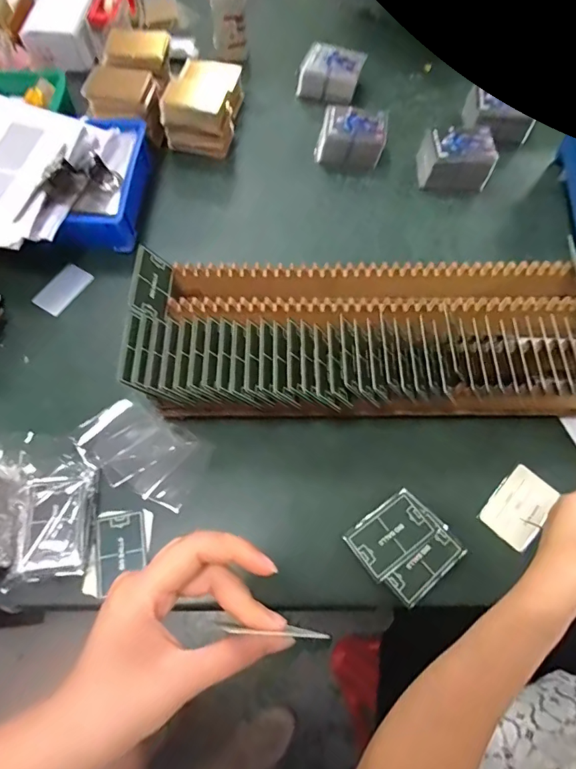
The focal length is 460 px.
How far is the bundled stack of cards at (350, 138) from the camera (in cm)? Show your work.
Opposite edges: (317, 139), (387, 139)
Actual size ~ 10.8 cm
Size in the image = 387 - 317 = 70 px
Distance from the camera = focal length * actual size / size in the image = 460 * 10.8 / 70 = 71.0 cm
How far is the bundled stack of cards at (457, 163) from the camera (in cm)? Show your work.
Opposite edges: (416, 158), (498, 158)
Actual size ~ 12.4 cm
Size in the image = 498 - 416 = 82 px
Distance from the camera = focal length * actual size / size in the image = 460 * 12.4 / 82 = 69.6 cm
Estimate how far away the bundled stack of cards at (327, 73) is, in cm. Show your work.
Opposite edges: (299, 67), (358, 82)
Actual size ~ 10.2 cm
Size in the image = sqrt((358 - 299)**2 + (82 - 67)**2) = 61 px
Distance from the camera = focal length * actual size / size in the image = 460 * 10.2 / 61 = 76.9 cm
